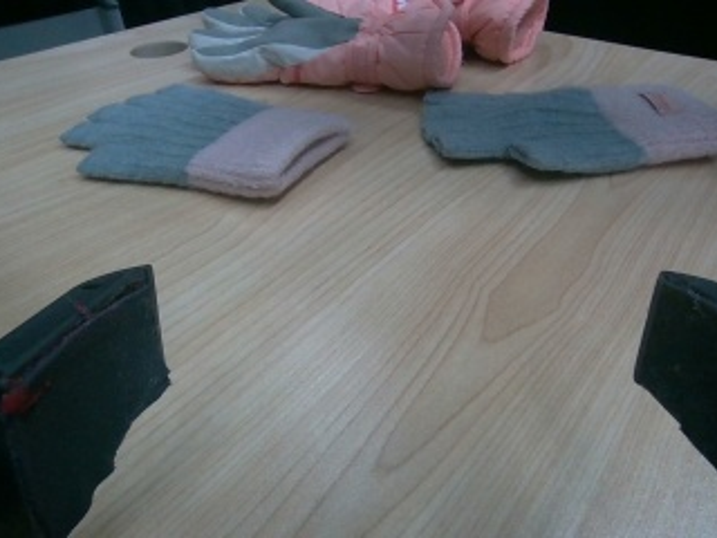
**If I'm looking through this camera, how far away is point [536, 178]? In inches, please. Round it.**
10 inches

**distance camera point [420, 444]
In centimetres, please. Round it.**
14 centimetres

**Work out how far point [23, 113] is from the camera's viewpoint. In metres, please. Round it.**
0.32 metres

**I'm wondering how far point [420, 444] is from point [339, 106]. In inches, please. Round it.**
10 inches

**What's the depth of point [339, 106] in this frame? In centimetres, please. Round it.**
32 centimetres

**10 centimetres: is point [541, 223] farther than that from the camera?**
yes

